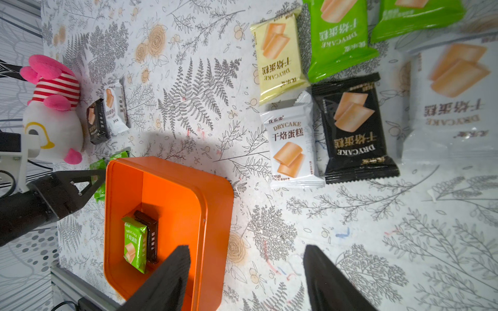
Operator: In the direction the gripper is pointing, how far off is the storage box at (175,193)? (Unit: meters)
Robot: 0.155 meters
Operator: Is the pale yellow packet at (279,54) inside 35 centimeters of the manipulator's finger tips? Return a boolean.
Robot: true
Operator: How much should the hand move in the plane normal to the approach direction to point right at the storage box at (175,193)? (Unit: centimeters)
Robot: left 11.2 centimeters, down 8.4 centimeters
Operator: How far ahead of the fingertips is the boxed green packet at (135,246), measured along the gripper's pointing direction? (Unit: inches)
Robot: 4.7 inches
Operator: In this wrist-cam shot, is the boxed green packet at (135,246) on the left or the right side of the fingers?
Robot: left
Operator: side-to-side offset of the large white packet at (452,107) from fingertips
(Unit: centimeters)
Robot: right 14.4 centimeters
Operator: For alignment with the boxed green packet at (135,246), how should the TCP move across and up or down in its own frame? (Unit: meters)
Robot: left 0.175 meters, down 0.152 meters
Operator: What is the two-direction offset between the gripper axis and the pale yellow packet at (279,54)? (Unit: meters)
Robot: right 0.032 meters, up 0.095 meters
